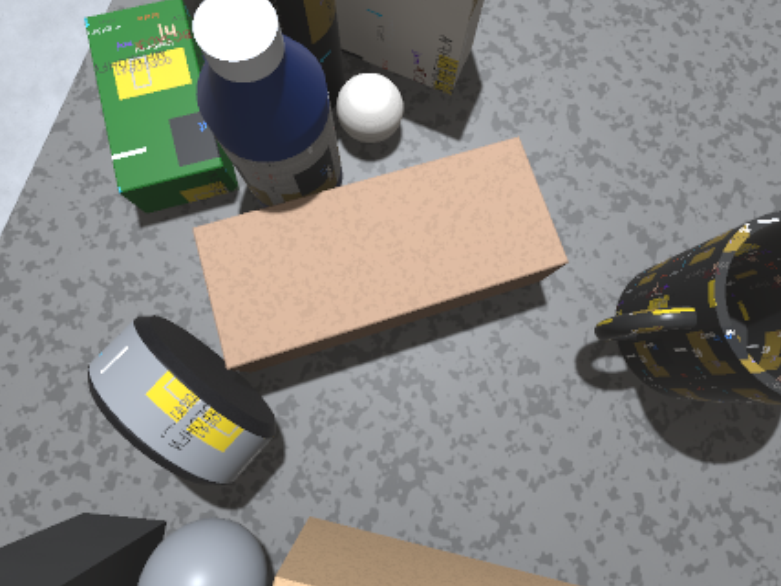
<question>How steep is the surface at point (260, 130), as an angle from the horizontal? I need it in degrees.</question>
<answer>61°</answer>
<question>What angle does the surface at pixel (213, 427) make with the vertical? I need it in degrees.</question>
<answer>54°</answer>
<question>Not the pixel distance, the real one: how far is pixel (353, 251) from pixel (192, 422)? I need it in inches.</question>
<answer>4.1 inches</answer>
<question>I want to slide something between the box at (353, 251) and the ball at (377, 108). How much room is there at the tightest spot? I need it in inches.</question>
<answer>1.3 inches</answer>
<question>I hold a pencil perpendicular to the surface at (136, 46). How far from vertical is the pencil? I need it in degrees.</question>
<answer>0°</answer>
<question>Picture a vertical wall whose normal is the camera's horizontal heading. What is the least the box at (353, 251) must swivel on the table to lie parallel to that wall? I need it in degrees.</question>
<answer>17°</answer>
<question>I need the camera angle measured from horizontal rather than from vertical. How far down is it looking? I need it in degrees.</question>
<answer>80°</answer>
